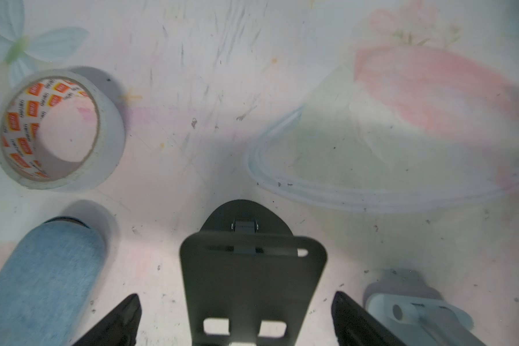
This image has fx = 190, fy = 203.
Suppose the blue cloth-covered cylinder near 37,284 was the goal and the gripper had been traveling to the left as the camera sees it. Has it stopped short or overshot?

Stopped short

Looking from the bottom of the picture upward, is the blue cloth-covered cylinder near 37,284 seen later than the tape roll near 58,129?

No

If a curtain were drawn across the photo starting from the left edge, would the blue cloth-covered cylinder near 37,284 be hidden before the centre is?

Yes

